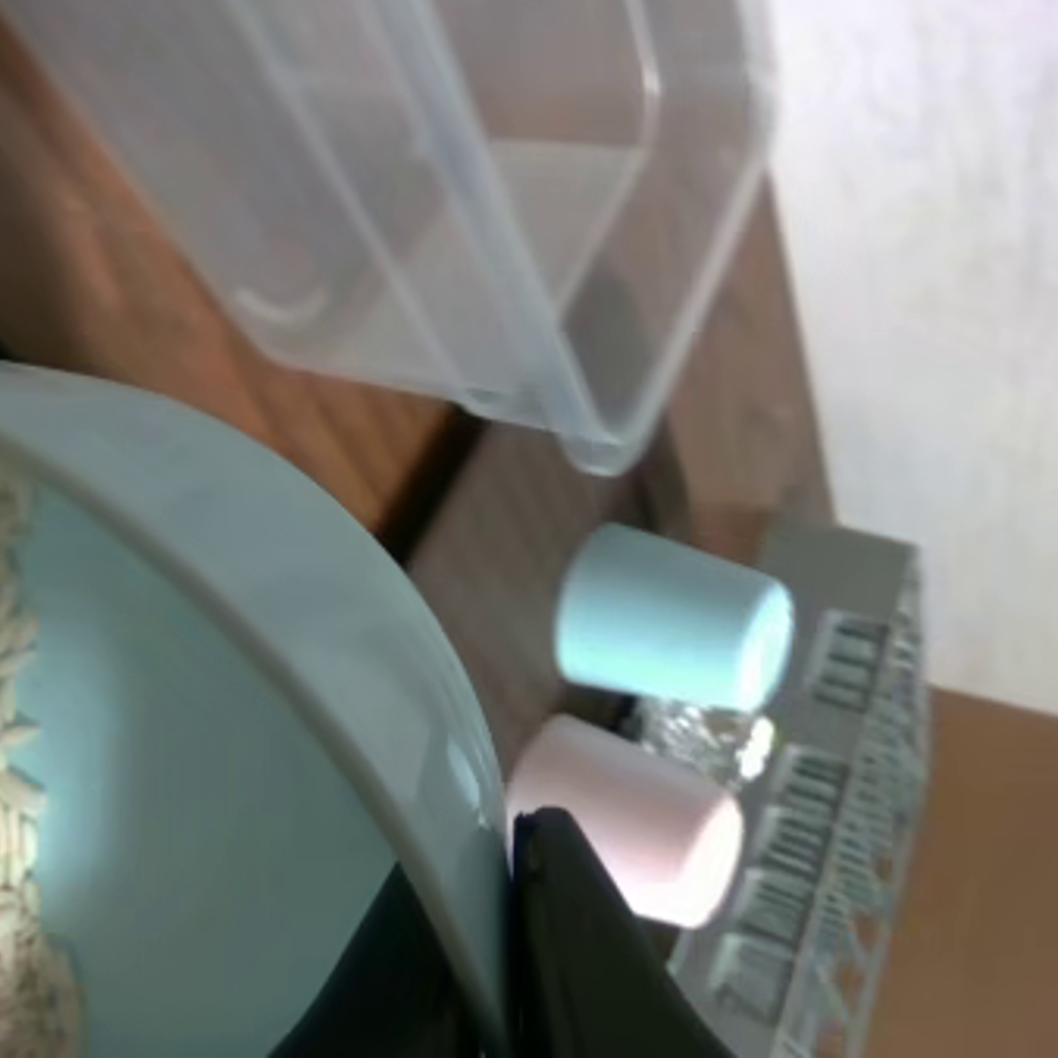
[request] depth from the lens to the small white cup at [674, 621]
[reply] Roughly 0.422 metres.
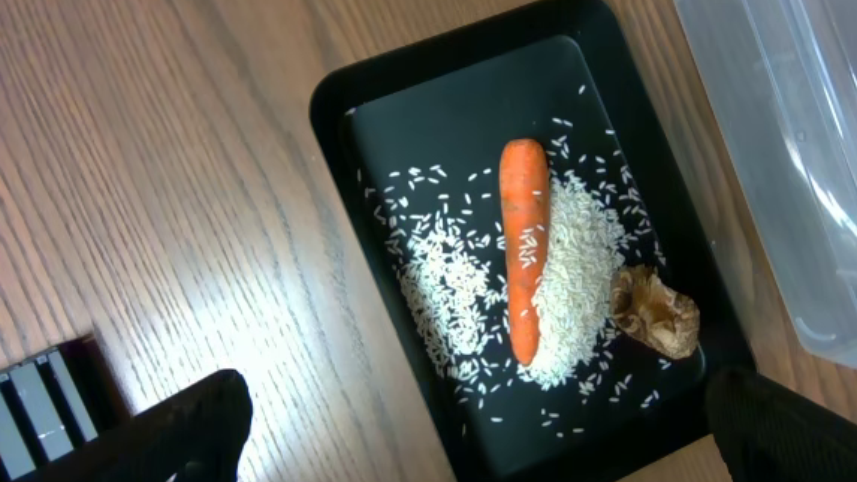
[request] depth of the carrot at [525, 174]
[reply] Roughly 0.290 metres.
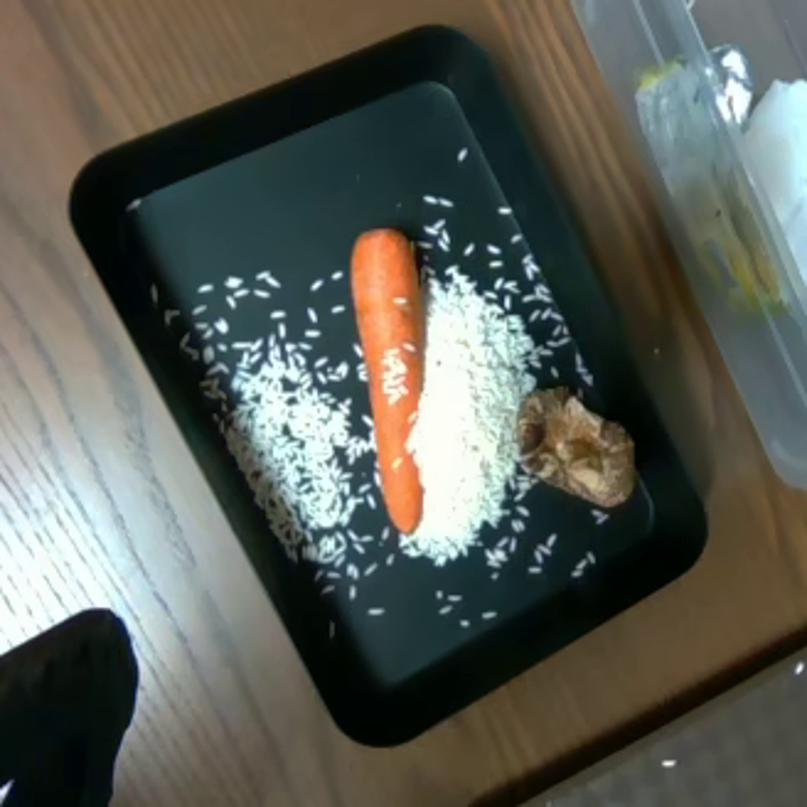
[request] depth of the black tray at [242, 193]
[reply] Roughly 0.363 metres.
